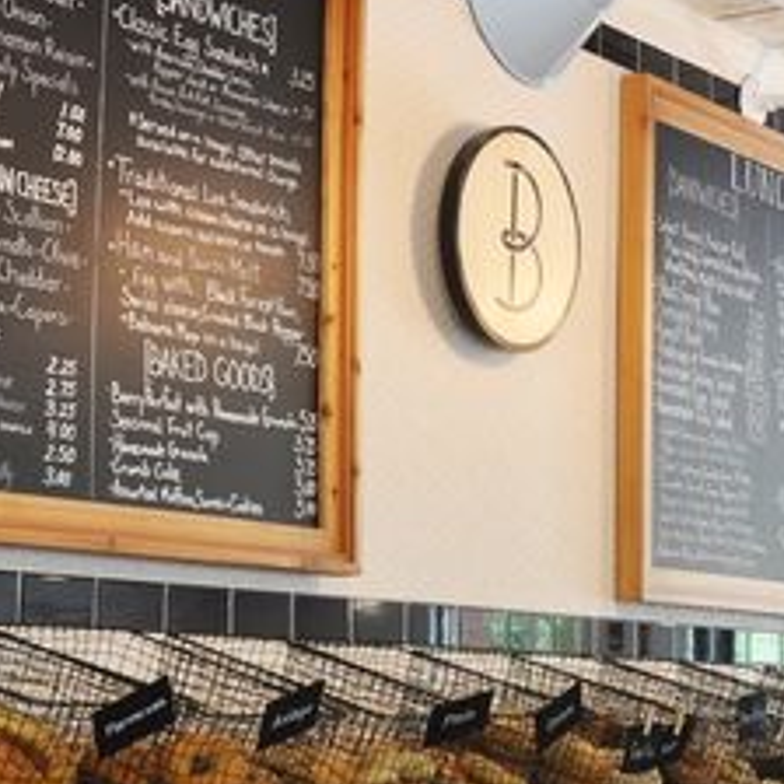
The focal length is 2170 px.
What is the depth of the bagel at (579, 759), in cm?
312.1
